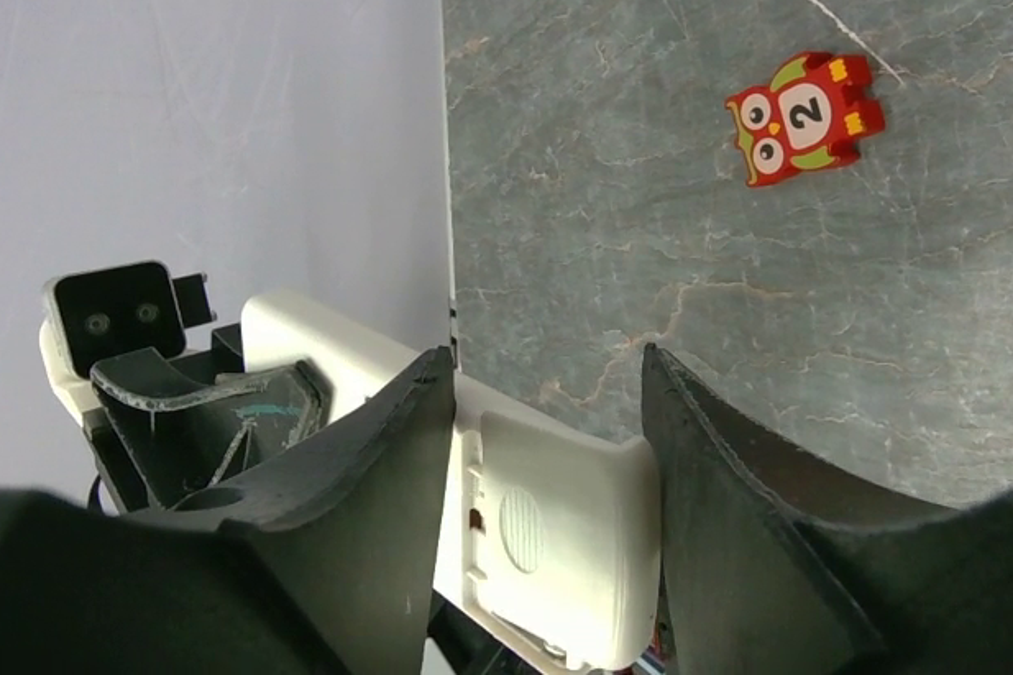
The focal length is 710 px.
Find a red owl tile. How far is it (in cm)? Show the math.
Location: (805, 115)
Endpoints: (738, 133), (870, 97)
Size in the image = √((870 − 738)² + (133 − 97)²) = 137 px
Physical size ≈ 6.5 cm
Distance = focal length × physical size ÷ size in the image = 710 × 6.5 ÷ 137 = 33.7 cm
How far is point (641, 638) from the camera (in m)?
0.13
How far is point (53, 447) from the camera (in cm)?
55.5
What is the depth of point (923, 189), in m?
0.31
